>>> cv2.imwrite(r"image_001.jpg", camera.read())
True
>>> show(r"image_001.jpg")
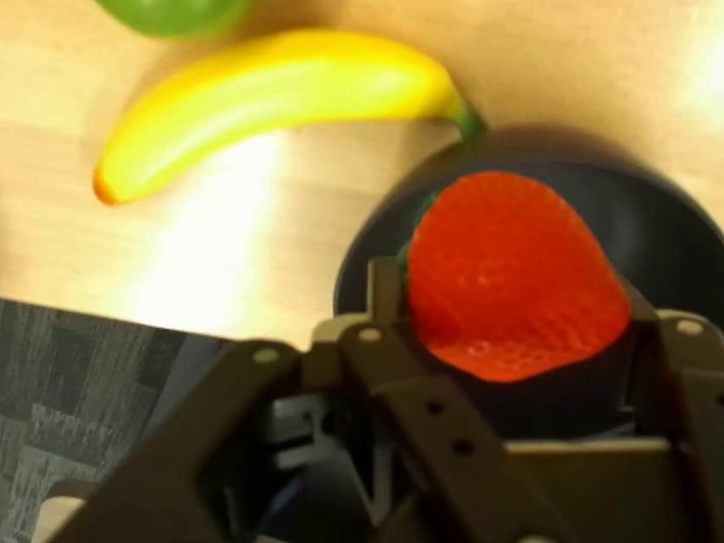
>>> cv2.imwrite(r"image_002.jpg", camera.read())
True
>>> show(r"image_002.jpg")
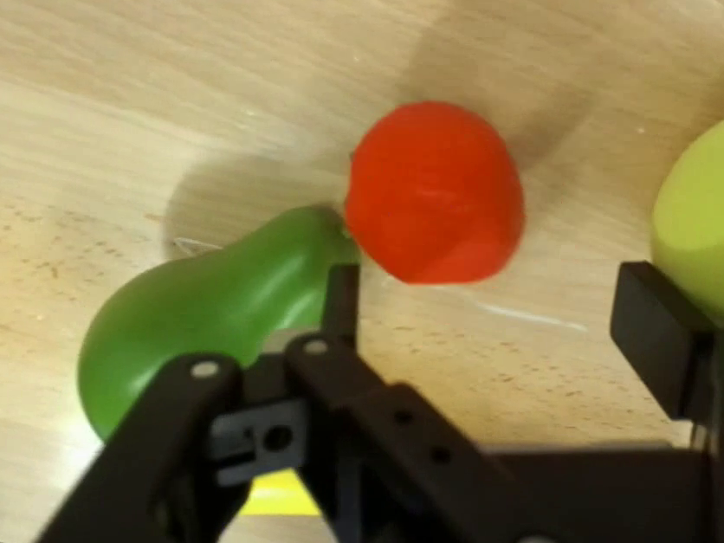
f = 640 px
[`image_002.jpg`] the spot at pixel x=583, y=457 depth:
90 mm
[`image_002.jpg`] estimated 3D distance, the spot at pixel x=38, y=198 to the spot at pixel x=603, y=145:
179 mm
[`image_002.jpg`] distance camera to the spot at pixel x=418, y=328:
226 mm
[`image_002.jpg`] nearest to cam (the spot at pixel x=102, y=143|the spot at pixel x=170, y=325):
the spot at pixel x=170, y=325
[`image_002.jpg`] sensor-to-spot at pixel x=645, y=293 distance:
140 mm
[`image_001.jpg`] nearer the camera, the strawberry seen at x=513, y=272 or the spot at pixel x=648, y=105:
the strawberry seen at x=513, y=272
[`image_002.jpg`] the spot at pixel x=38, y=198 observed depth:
217 mm
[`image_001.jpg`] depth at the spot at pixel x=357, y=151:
316 mm
